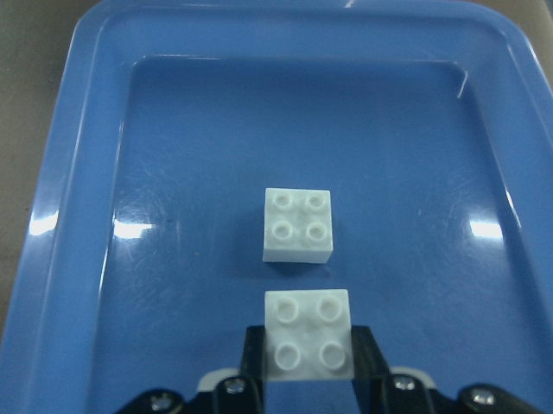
depth of pixel (176, 355) Answer: The camera is 17.5cm from pixel (176, 355).
Please give distance of pixel (234, 238) from pixel (176, 355). Answer: Approximately 6.0cm.
Next, the distance between pixel (531, 351) and pixel (393, 62). Answer: Approximately 18.5cm.
Judging from the image, how far is pixel (377, 185) from pixel (90, 120)? Answer: 15.5cm or so.
What distance separates pixel (90, 120) from the camera? Answer: Maybe 20.4cm.
Compared with pixel (76, 121), is pixel (393, 62) farther from the camera? Reply YES or NO. Answer: YES
